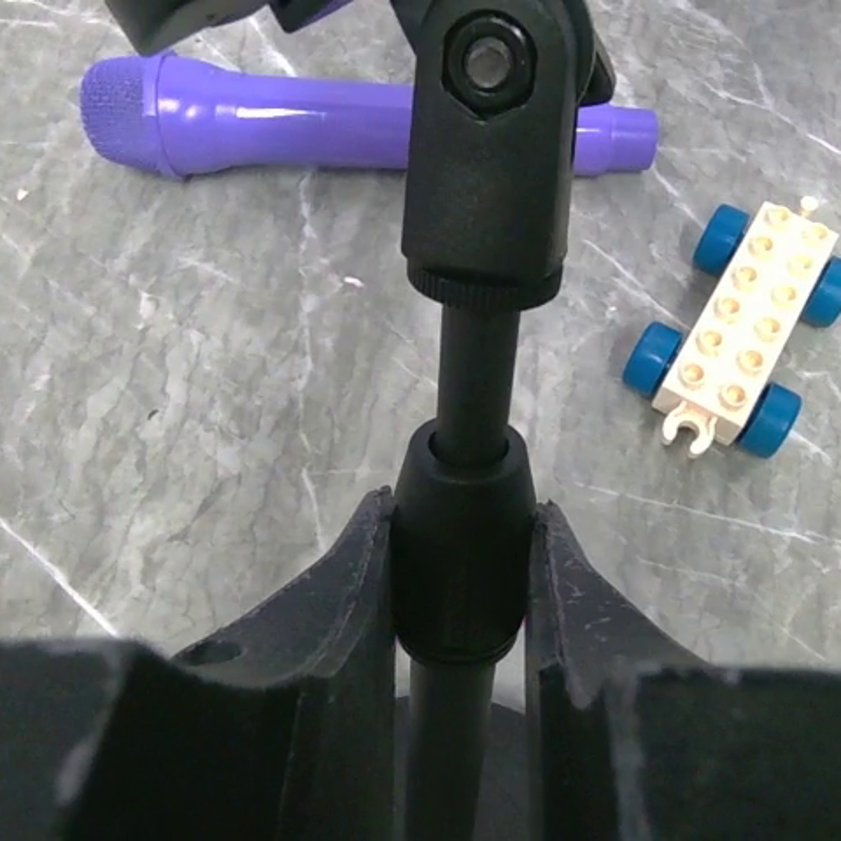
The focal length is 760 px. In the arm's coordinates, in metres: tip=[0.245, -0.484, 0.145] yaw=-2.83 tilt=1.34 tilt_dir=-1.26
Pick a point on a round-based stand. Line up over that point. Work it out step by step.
Round-based stand: at (510, 754)
Where the gripper would land: (475, 513)
Offset right in the image ≈ 0.010 m
Offset up in the image ≈ -0.039 m
Image right, in the arm's axes = (cos(yaw), sin(yaw)) = (cos(-2.83), sin(-2.83)) = (-0.952, -0.307)
Image up, in the arm's axes = (-sin(yaw), cos(yaw)) = (0.307, -0.952)
Move = offset right × image right + offset up × image up = 0.010 × (-0.952, -0.307) + (-0.039) × (0.307, -0.952) = (-0.021, 0.034) m
Goal = tip + move = (0.245, -0.484) + (-0.021, 0.034) = (0.224, -0.450) m
Length of the move = √((-0.021)² + 0.034²) = 0.040 m
Lined up already (within 0.02 m)? 0.040 ≥ 0.02, so no
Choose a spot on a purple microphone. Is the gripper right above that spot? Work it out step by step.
Purple microphone: at (184, 118)
Where the gripper would land: (475, 513)
Offset right in the image ≈ -0.123 m
Offset up in the image ≈ 0.190 m
Image right, in the arm's axes = (cos(yaw), sin(yaw)) = (cos(-2.83), sin(-2.83)) = (-0.952, -0.307)
Image up, in the arm's axes = (-sin(yaw), cos(yaw)) = (0.307, -0.952)
Move = offset right × image right + offset up × image up = -0.123 × (-0.952, -0.307) + 0.190 × (0.307, -0.952) = (0.175, -0.143) m
Goal = tip + move = (0.245, -0.484) + (0.175, -0.143) = (0.420, -0.627) m
Length of the move = √(0.175² + (-0.143)²) = 0.226 m
Lined up (within 0.02 m)? 0.226 ≥ 0.02, so no
